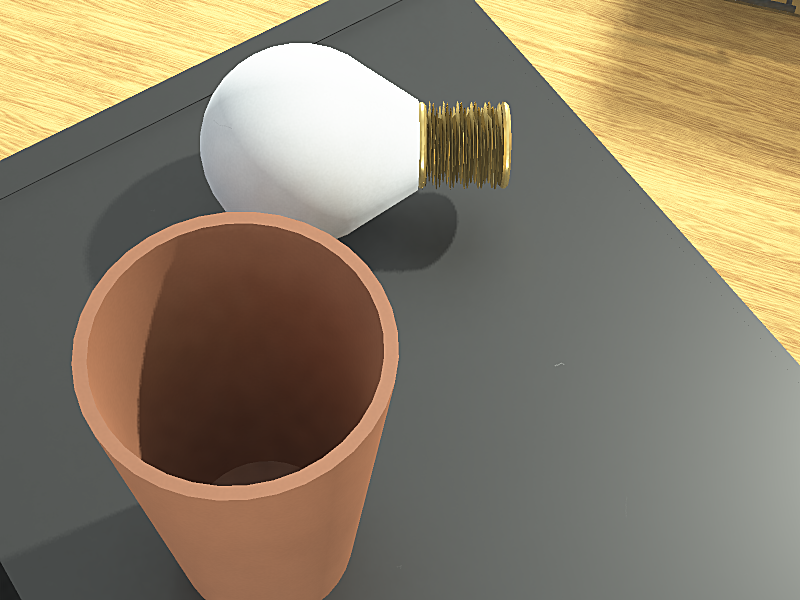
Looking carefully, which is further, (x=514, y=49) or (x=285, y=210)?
(x=514, y=49)

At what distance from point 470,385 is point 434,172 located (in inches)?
2.44

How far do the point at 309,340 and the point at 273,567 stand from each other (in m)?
0.053

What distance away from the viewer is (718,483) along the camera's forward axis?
1.320 feet

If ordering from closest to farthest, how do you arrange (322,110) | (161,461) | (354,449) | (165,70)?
(354,449) < (161,461) < (322,110) < (165,70)

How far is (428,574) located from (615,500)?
5.6cm

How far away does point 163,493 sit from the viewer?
28.5 centimetres

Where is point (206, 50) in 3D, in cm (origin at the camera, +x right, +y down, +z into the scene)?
(-27.4, -35.3, 205.7)

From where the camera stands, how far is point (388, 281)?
1.417 ft

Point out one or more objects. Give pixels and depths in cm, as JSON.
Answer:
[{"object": "bulb", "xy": [338, 140], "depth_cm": 39.4}]

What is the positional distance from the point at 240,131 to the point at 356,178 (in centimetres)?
3.4

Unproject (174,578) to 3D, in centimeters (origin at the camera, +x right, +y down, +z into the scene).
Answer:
(-6.0, 7.4, 38.5)

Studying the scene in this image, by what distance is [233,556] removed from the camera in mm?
320

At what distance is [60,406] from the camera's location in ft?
1.343

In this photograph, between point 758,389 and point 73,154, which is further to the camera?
point 73,154

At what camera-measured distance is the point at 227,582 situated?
344 millimetres

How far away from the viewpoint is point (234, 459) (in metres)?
0.393

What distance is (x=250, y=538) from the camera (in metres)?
0.306
